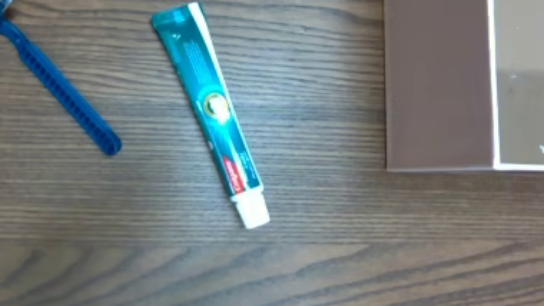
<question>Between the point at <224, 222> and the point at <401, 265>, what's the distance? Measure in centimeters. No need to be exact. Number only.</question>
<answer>12</answer>
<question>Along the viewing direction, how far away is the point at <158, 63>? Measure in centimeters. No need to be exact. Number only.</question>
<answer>29</answer>
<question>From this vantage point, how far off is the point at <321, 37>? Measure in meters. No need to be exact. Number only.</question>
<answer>0.32</answer>
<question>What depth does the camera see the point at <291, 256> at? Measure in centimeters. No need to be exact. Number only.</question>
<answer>30</answer>
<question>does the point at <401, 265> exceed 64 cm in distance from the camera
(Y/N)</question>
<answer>N</answer>
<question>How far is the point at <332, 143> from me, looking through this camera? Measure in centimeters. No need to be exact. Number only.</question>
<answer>31</answer>
